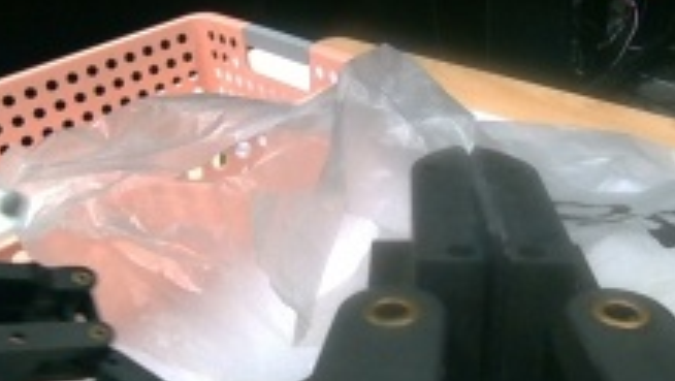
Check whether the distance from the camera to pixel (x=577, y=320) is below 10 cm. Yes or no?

yes

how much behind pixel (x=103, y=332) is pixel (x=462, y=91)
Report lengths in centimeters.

36.6 cm

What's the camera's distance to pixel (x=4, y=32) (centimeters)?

108.4 cm

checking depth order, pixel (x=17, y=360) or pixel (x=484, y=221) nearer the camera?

pixel (x=484, y=221)

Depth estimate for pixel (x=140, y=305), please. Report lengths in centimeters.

34.3 cm

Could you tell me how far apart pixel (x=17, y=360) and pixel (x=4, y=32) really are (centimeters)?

101.5 cm

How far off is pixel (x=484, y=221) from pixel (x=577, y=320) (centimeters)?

2.2 cm

